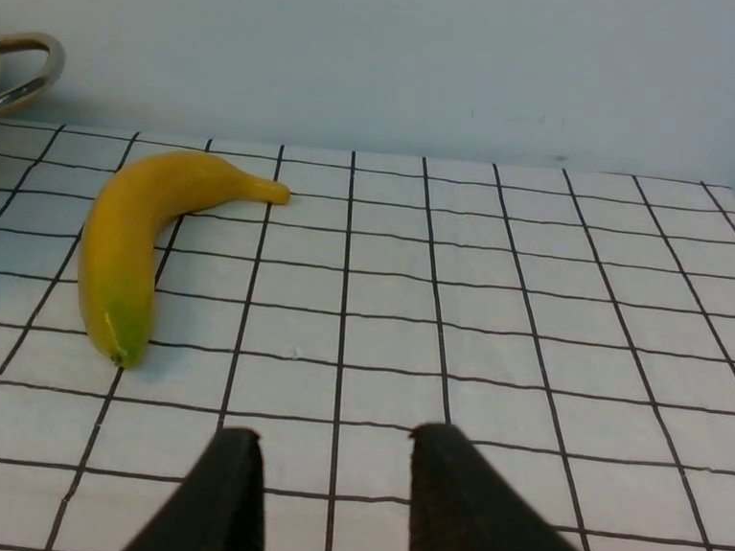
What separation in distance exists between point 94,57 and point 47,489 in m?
0.323

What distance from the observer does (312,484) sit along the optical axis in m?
0.338

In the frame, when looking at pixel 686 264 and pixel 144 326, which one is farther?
pixel 686 264

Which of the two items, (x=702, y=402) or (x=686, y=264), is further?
(x=686, y=264)

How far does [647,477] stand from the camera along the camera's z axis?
36.7cm

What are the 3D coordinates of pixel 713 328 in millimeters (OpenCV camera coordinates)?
(179, 27, 466)

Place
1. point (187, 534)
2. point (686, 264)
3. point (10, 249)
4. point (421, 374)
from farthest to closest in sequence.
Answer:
point (686, 264) → point (10, 249) → point (421, 374) → point (187, 534)

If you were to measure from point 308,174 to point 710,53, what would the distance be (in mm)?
261

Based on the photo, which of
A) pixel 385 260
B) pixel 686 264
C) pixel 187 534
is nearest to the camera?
pixel 187 534

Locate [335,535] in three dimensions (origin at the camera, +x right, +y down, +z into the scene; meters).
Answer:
(-0.012, 0.095, 0.320)

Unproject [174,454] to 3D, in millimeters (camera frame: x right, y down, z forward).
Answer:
(-76, 71, 341)

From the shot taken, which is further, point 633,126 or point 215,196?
point 633,126

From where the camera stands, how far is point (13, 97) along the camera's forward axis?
0.429 m

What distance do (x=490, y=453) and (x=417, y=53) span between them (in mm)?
285

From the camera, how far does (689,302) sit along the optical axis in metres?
0.484

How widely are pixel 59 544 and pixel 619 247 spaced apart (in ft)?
1.171

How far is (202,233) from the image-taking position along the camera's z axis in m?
0.476

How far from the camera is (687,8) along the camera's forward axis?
53.9cm

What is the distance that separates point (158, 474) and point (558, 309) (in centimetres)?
22.8

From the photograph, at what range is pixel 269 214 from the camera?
0.504 meters

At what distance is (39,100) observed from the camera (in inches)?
22.26

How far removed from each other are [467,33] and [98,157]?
0.797 ft

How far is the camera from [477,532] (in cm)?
8.8
